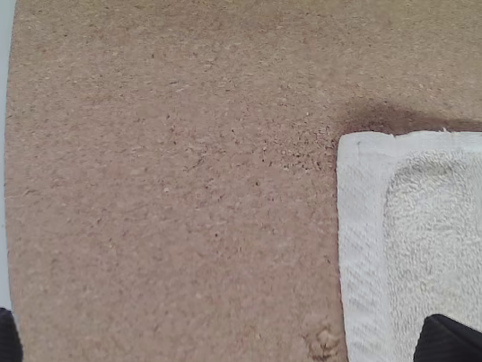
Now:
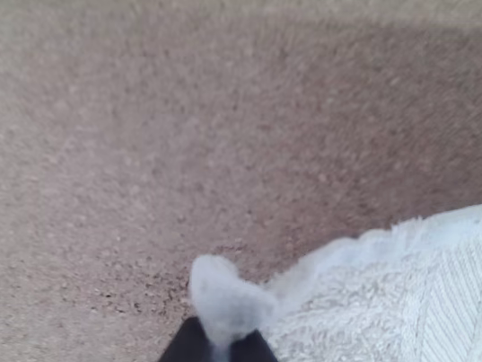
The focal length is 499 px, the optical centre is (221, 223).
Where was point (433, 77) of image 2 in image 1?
[469, 35]
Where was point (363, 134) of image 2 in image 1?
[439, 62]
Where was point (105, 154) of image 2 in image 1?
[300, 61]
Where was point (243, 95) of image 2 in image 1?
[376, 36]
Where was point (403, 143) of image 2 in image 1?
[461, 69]
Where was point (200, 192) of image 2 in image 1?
[357, 88]
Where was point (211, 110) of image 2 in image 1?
[360, 42]
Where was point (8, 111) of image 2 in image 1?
[233, 30]
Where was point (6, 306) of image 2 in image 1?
[209, 174]
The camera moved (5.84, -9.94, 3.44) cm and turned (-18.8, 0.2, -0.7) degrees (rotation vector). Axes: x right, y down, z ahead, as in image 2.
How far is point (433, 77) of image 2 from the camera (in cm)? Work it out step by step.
In image 1: (469, 35)
Lens distortion: too large to triangulate
Estimated depth: about 10.9 cm
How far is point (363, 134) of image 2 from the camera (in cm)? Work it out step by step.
In image 1: (439, 62)
Lens distortion: too large to triangulate
Estimated depth: about 11.5 cm
